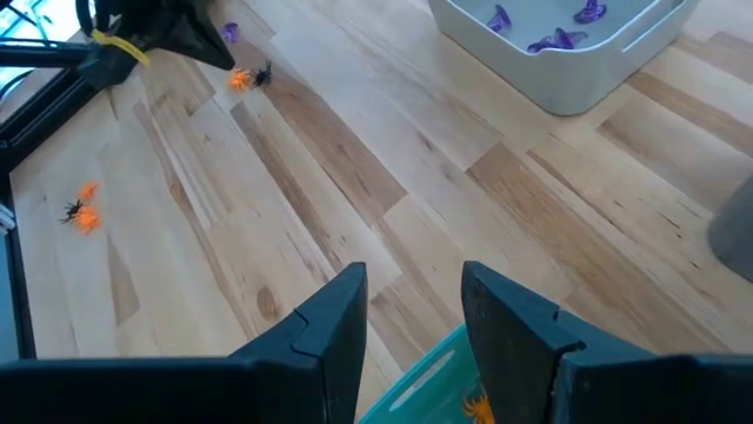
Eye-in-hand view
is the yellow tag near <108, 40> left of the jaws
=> yes
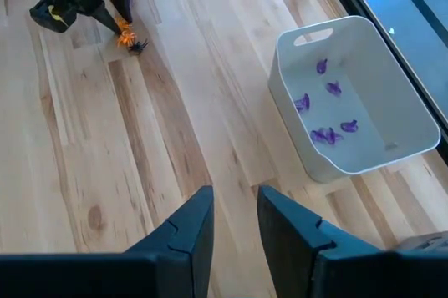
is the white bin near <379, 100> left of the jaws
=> no
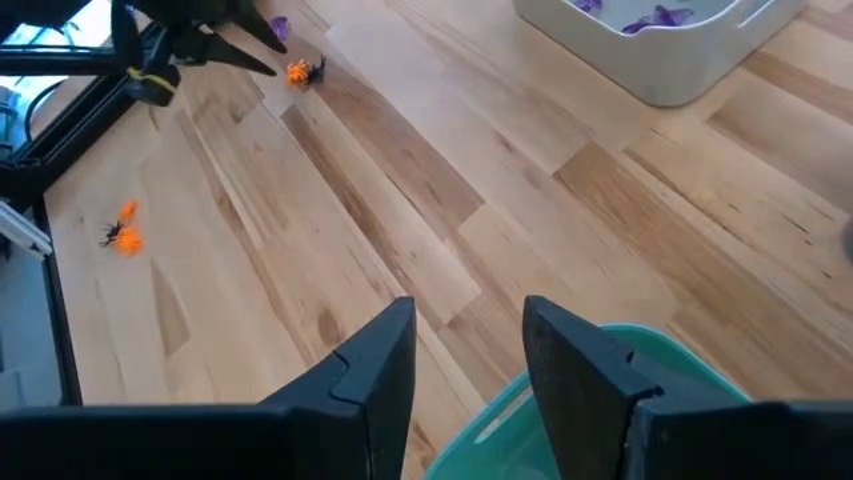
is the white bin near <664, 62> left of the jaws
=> no
